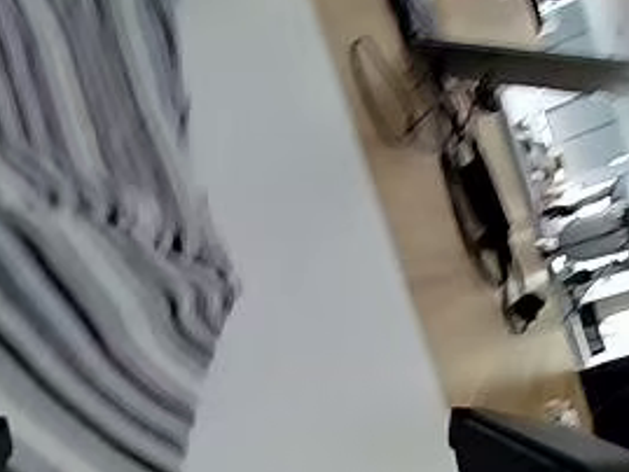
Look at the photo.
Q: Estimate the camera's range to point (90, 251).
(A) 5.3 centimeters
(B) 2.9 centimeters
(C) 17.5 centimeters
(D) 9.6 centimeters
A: (C) 17.5 centimeters
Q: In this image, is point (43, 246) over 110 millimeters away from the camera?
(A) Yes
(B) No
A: (A) Yes
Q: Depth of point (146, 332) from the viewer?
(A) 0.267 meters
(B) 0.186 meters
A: (B) 0.186 meters
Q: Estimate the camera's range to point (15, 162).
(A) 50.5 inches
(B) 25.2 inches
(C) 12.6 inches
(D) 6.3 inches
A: (D) 6.3 inches
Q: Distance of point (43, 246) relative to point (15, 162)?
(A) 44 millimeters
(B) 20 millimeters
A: (B) 20 millimeters
